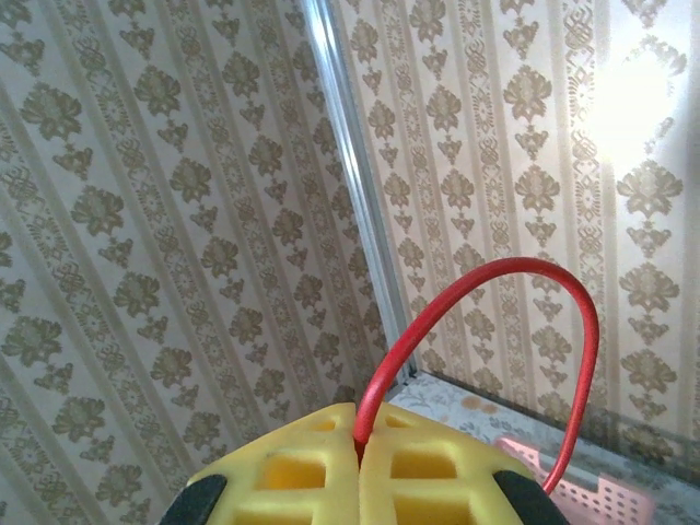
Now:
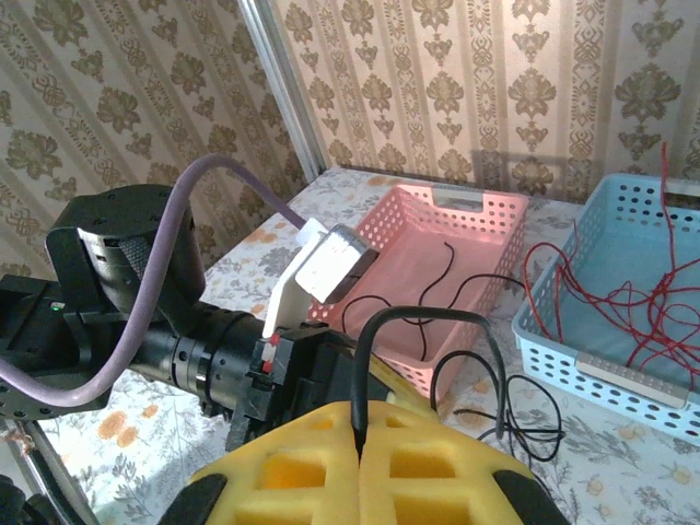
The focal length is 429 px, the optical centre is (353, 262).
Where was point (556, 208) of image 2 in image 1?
[680, 493]
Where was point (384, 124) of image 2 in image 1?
[483, 350]
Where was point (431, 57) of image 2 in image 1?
[539, 312]
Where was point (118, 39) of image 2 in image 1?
[259, 269]
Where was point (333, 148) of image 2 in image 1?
[426, 354]
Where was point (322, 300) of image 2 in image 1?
out of view
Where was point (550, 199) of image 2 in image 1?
[670, 476]
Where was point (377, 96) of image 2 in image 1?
[479, 327]
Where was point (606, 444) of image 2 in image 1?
out of view
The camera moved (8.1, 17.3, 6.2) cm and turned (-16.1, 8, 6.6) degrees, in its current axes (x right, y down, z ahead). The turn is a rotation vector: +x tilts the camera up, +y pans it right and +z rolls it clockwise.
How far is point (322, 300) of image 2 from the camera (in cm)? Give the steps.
Same point in image 1: out of view, so can't triangulate
Estimated depth ≈ 23.5 cm
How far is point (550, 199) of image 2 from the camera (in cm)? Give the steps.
Same point in image 1: (670, 476)
Lens distortion: small
Corrected for the turn = (670, 476) rotated by (16.1, -8, -6.6) degrees = (578, 302)
Disparity in y = 302 − 199 = 103 px
Pixels from centre = 302 − 262 = 40 px
Depth = (focal length × move down − pixels from centre × move ahead) / disparity = (429 × 17.3 − 40 × 6.2) / 103 = (7421.7 − 248) / 103 = 7173.7 / 103 = 69.6 cm
